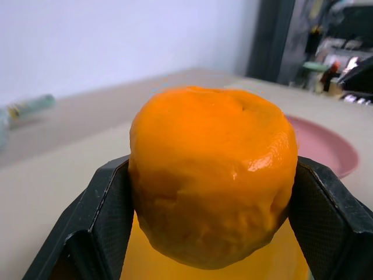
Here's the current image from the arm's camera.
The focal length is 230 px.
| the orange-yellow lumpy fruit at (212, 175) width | 5.4 cm. |
